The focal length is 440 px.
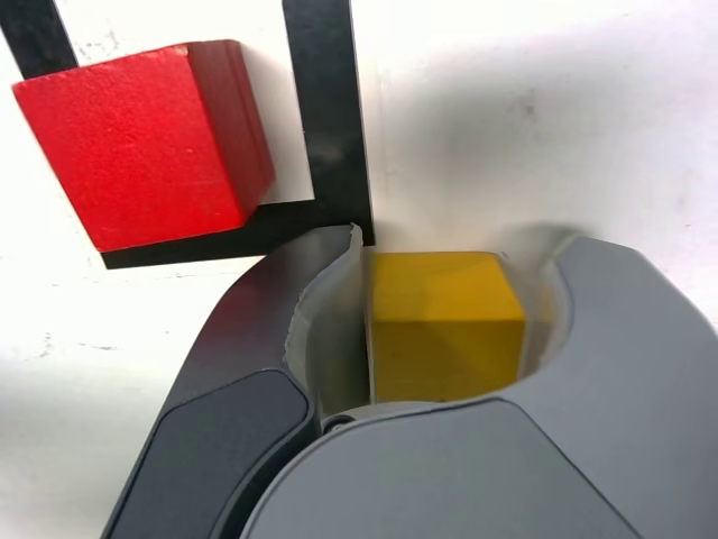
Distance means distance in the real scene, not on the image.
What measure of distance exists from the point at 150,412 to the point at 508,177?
174 millimetres

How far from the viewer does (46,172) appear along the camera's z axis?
14.1cm

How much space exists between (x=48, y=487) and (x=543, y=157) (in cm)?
27.2

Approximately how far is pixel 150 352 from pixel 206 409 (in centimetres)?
12.0

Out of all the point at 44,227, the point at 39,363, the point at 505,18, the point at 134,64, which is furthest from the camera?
the point at 39,363

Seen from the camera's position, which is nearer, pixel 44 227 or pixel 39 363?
pixel 44 227

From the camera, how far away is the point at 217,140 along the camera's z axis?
0.311ft

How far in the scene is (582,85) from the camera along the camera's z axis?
12.2cm

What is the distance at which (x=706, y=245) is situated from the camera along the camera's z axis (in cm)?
14.4

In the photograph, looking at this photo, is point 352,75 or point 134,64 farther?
point 352,75

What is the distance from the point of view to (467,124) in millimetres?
129

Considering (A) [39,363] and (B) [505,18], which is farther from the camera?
(A) [39,363]

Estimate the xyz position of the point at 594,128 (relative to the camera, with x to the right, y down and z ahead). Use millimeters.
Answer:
(70, -42, 128)

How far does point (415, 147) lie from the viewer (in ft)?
0.43

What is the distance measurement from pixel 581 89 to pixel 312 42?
7.7 cm

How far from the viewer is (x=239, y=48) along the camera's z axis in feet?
0.39

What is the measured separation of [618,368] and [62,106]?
11.6cm

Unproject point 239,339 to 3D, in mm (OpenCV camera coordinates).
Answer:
(-22, 13, 83)

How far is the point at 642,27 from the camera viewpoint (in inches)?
4.53

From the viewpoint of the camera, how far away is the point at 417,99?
0.13m

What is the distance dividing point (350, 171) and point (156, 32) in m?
0.07

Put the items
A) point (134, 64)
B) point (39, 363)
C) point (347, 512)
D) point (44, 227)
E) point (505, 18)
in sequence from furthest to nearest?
1. point (39, 363)
2. point (44, 227)
3. point (505, 18)
4. point (134, 64)
5. point (347, 512)

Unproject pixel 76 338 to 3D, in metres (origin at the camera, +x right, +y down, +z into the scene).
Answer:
(-0.111, 0.027, 0.173)
